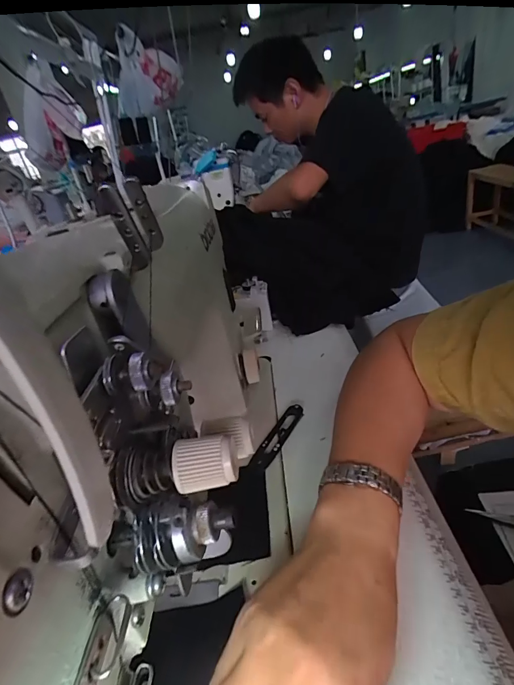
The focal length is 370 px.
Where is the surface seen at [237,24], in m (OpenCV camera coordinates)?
(-0.109, -1.834, 2.147)

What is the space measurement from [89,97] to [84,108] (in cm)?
5.5

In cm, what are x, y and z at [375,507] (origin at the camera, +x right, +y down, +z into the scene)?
(7.8, 10.8, 24.5)

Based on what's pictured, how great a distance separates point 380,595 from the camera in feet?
0.667

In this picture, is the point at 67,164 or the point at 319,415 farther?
the point at 67,164

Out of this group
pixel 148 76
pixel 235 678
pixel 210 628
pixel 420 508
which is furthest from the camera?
pixel 148 76

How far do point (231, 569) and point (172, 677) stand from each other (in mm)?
74

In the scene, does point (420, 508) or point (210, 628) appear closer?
point (210, 628)

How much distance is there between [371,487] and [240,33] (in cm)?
273.1

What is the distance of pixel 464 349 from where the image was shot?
0.930 ft

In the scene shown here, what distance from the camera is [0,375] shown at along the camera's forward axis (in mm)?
107

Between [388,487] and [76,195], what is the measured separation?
1.835m

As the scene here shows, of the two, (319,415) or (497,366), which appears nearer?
(497,366)

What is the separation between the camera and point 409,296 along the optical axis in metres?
1.214

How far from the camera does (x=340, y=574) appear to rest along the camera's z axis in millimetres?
209

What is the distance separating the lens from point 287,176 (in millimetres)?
847

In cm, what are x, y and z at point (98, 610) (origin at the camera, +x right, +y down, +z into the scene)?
(-5.5, 9.3, 13.0)

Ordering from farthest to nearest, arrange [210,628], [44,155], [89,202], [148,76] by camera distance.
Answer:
[89,202], [44,155], [148,76], [210,628]

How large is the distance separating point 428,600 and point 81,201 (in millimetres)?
1900

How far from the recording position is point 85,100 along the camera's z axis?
140.2 cm

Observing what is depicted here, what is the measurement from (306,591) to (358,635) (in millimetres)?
31

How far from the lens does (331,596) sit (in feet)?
0.649

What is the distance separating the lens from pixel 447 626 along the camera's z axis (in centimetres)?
23.3
